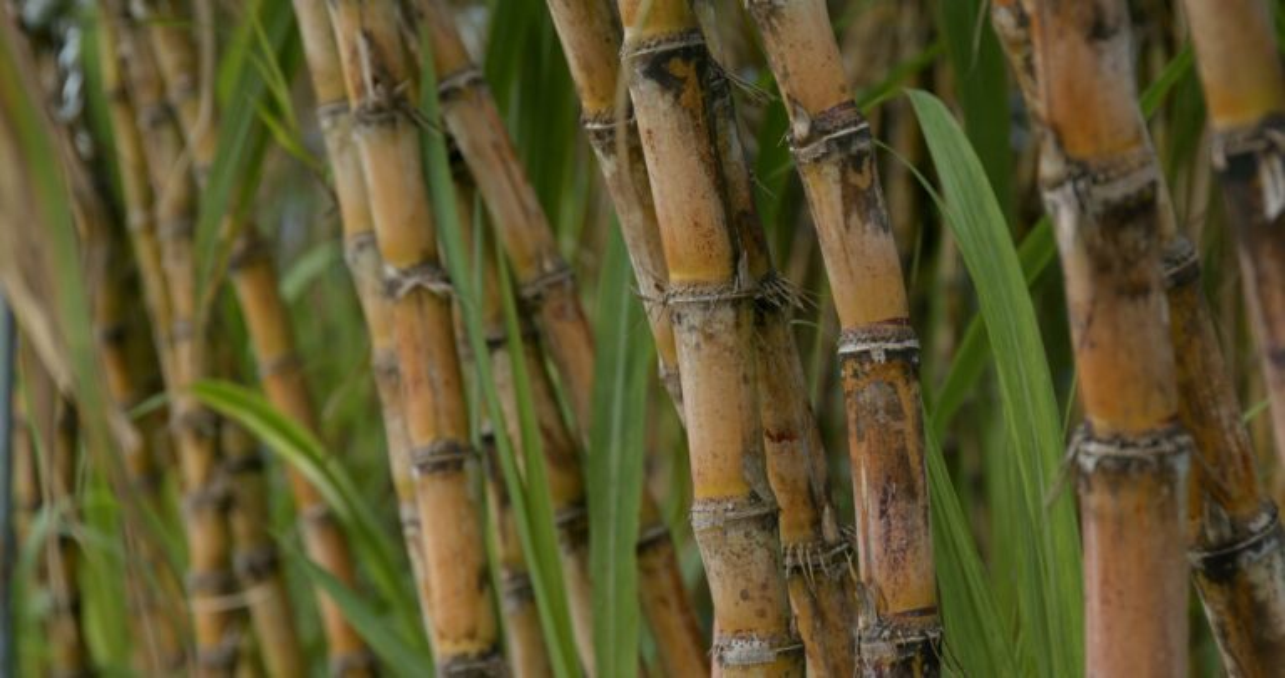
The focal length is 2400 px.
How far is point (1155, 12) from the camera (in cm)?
174.6
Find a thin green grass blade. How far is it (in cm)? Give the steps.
Pixel: (320, 479)
Edges: (220, 380), (417, 625)
Apparent span = sqrt((417 - 220)^2 + (625 - 380)^2) = 314 px
True span ≈ 21.0 cm
Depth = focal length * true span / apparent span = 2400 * 21.0 / 314 = 160.5 cm
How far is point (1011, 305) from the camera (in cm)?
122.3
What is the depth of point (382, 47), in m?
1.40
